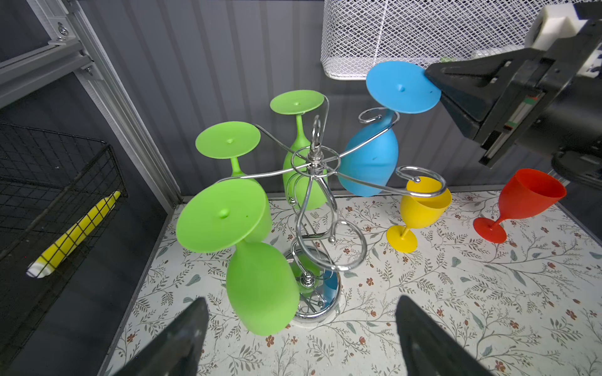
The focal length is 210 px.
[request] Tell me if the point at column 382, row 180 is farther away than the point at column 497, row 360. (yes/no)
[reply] No.
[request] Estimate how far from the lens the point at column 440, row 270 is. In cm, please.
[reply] 48.9
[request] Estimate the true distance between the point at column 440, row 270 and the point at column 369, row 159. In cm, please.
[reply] 38.2
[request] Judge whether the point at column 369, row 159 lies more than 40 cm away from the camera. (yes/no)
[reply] No.
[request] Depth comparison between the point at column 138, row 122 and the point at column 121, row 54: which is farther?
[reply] point at column 138, row 122
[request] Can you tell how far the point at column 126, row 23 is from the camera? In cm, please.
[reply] 36.9
